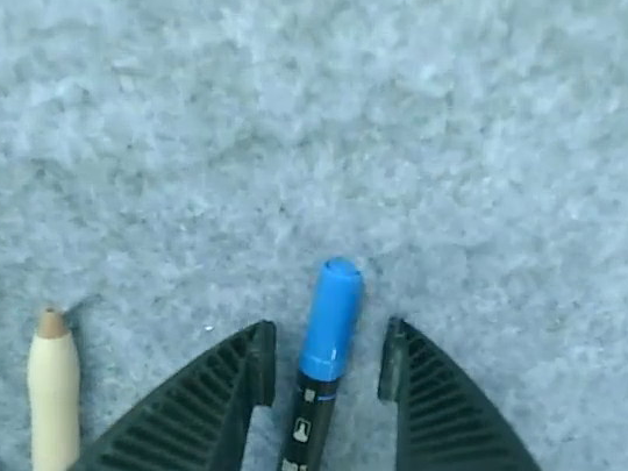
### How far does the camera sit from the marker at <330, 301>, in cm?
Around 11.1 cm.

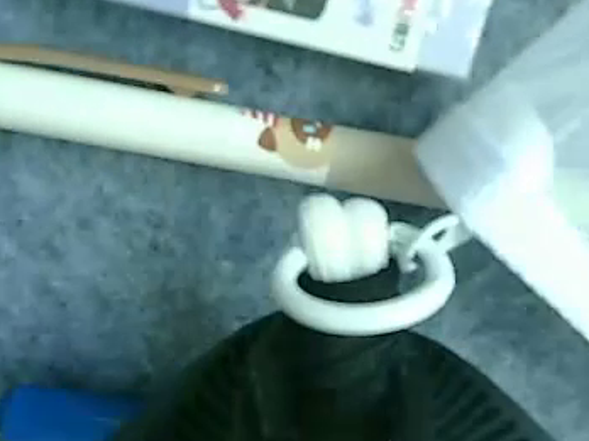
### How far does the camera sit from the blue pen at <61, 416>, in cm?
Around 14.5 cm.

